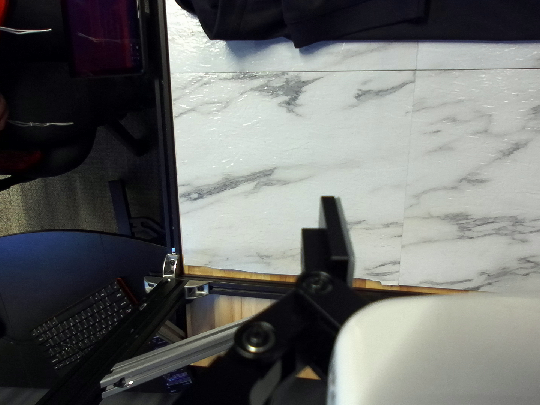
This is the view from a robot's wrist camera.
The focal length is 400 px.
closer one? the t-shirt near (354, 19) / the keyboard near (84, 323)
The t-shirt.
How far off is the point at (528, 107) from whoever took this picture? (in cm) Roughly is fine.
44cm.
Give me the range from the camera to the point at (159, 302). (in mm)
515mm.
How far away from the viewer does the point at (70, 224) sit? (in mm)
1628mm.
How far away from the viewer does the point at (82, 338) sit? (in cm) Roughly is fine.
89cm.
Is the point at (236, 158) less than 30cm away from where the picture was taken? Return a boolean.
False
